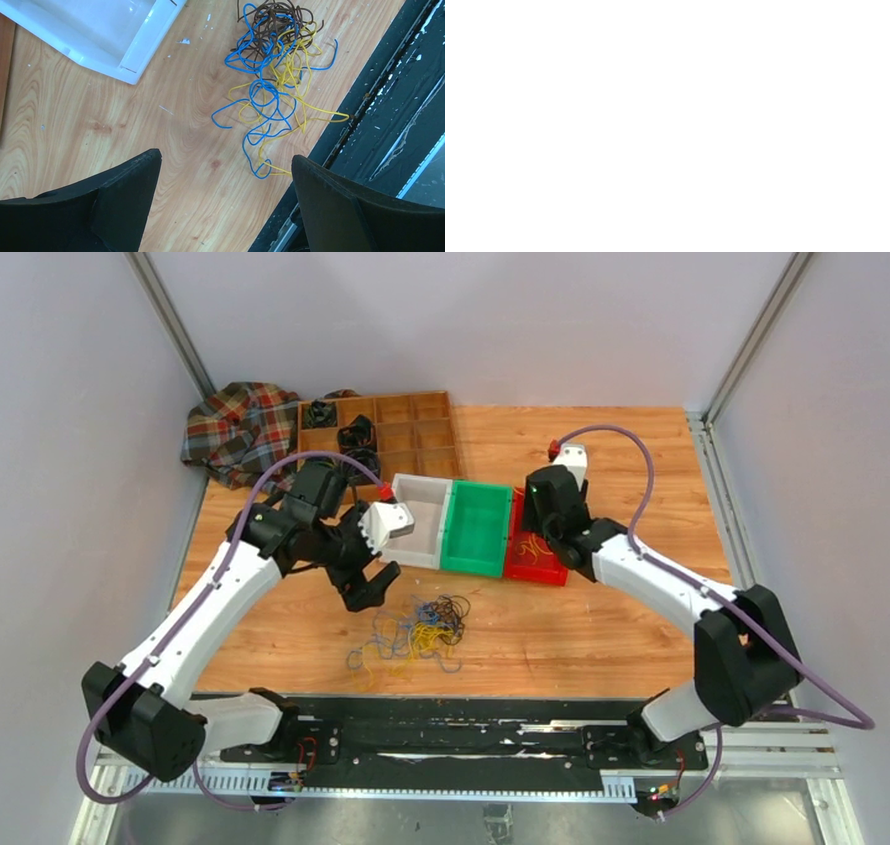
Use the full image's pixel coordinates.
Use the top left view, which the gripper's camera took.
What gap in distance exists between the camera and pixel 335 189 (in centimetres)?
8.8

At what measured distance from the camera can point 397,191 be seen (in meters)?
0.344

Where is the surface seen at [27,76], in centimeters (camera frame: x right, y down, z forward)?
(-26.4, -6.8, 29.7)

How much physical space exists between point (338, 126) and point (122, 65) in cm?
29.5

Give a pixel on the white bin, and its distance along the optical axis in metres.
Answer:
[94, 31], 0.282 metres

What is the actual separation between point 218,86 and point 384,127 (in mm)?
243

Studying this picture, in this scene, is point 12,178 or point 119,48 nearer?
point 119,48

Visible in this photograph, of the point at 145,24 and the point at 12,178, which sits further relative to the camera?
the point at 12,178

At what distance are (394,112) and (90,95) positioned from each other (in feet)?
1.391

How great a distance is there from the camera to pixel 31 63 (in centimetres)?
29.3

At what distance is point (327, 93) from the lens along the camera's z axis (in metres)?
0.311

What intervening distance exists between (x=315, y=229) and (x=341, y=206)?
0.101 feet

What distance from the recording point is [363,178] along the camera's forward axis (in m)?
0.340

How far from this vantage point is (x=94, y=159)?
0.326 m

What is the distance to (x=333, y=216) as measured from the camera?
3.55 inches

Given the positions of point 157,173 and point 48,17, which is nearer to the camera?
point 157,173

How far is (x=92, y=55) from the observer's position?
237 millimetres

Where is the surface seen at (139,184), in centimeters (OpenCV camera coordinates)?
(-4.4, 2.9, 11.4)
